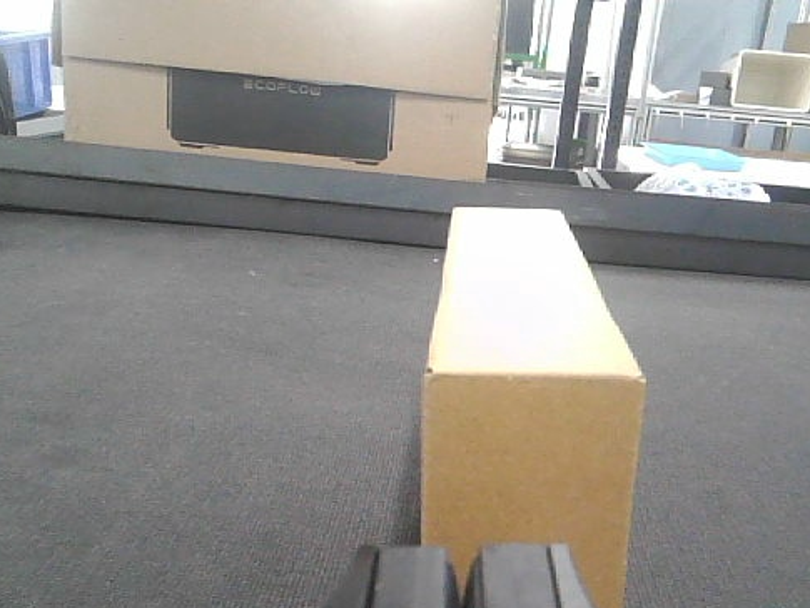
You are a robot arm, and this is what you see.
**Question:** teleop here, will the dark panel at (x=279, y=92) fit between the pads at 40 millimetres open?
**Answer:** No.

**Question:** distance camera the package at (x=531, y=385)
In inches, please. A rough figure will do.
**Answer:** 8 inches.

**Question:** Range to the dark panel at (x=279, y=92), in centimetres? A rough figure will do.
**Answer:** 93 centimetres.

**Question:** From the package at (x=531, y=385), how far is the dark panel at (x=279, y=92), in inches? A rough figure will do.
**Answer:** 32 inches.

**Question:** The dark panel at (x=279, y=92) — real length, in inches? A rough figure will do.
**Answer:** 10 inches.

